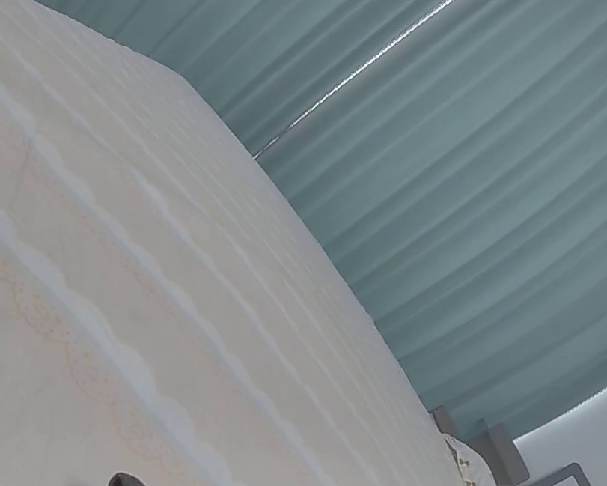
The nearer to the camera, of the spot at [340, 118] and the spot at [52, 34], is the spot at [52, 34].
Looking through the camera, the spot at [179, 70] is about 1.36 metres away.
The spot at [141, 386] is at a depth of 0.14 metres.
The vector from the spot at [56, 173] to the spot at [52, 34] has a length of 0.30 metres.
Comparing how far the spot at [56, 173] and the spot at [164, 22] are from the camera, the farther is the spot at [164, 22].
